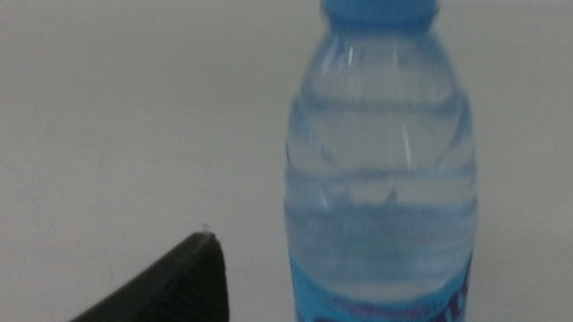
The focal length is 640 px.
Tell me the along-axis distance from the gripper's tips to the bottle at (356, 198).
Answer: approximately 6.6 cm
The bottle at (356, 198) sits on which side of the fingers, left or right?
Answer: left
